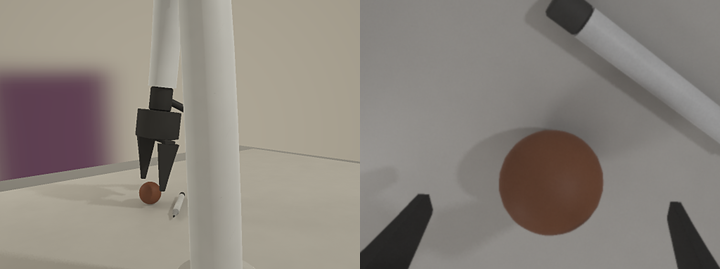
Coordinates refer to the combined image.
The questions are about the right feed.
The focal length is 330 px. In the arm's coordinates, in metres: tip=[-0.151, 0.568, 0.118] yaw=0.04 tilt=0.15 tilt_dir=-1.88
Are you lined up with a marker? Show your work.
Marker: pixel (655, 76)
Going straight down, the gripper lands at: (561, 141)
Error right in the image ≈ 0.035 m
Error up in the image ≈ 0.042 m
Image right, in the arm's axes = (cos(yaw), sin(yaw)) = (cos(0.04), sin(0.04)) = (0.999, 0.040)
Image up, in the arm's axes = (-sin(yaw), cos(yaw)) = (-0.040, 0.999)
Move = error right × image right + error up × image up = 0.035 × (0.999, 0.040) + 0.042 × (-0.040, 0.999) = (0.033, 0.043) m
New position = tip + move = (-0.151, 0.568) + (0.033, 0.043) = (-0.118, 0.611) m
Length of the move = √(0.033² + 0.043²) = 0.054 m
Lined up (within 0.02 m)? 0.054 ≥ 0.02, so no
